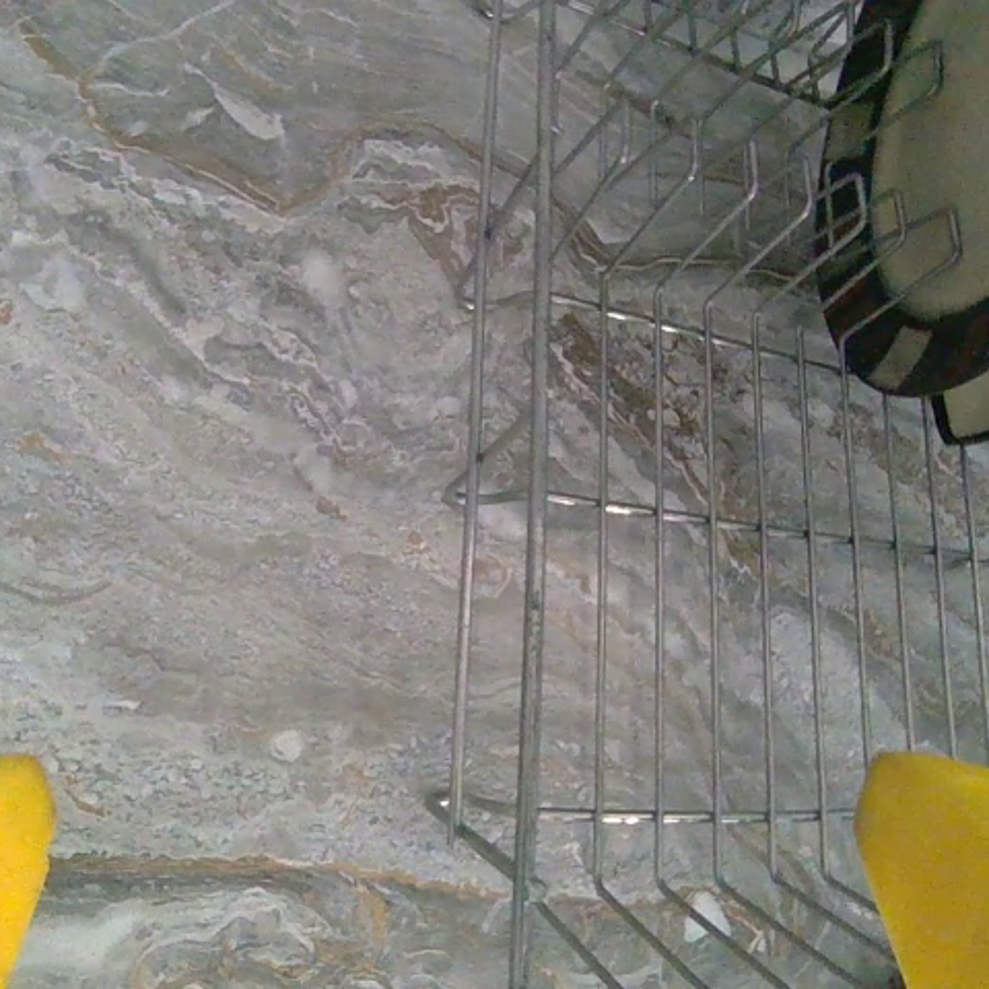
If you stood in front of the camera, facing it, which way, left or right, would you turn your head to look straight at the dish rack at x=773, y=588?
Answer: left
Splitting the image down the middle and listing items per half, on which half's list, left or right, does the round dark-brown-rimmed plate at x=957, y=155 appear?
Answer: right
